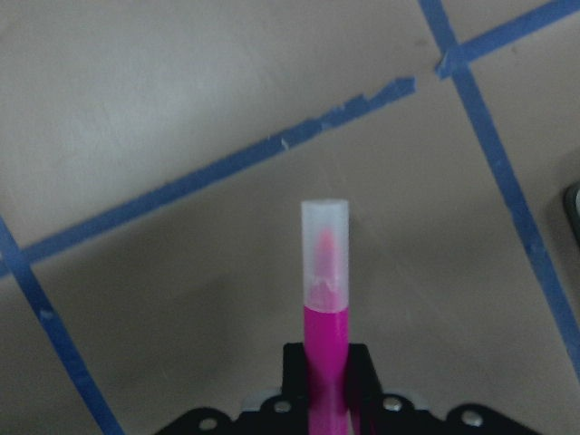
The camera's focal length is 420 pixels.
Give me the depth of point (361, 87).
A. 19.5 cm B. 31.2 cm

A

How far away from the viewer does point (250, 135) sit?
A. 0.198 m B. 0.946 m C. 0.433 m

A

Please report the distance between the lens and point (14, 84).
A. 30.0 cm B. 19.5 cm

B

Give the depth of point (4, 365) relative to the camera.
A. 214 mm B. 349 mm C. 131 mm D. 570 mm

A

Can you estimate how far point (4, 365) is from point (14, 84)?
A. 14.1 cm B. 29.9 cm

A

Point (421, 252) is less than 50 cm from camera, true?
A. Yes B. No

A

